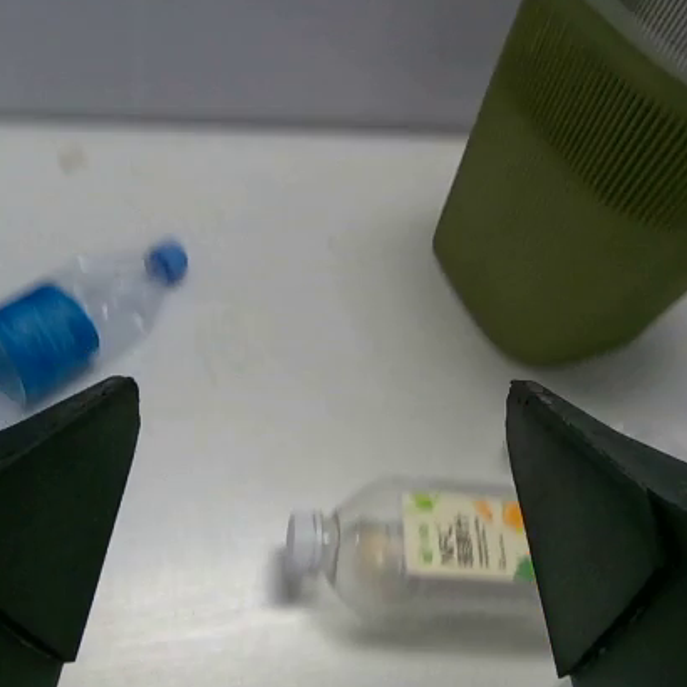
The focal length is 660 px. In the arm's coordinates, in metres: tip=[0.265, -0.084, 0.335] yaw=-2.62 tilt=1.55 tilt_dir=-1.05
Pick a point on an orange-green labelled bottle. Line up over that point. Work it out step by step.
Orange-green labelled bottle: pixel (433, 557)
Spot straight below the gripper: (200, 667)
Error right in the image ≈ 0.124 m
Error up in the image ≈ 0.052 m
Image right, in the arm's axes = (cos(yaw), sin(yaw)) = (cos(-2.62), sin(-2.62)) = (-0.867, -0.498)
Image up, in the arm's axes = (-sin(yaw), cos(yaw)) = (0.498, -0.867)
Move = error right × image right + error up × image up = 0.124 × (-0.867, -0.498) + 0.052 × (0.498, -0.867) = (-0.082, -0.107) m
Goal = tip + move = (0.265, -0.084) + (-0.082, -0.107) = (0.183, -0.191) m
Distance to move = √((-0.082)² + (-0.107)²) = 0.135 m
Lined up already (within 0.02 m)? 0.135 ≥ 0.02, so no
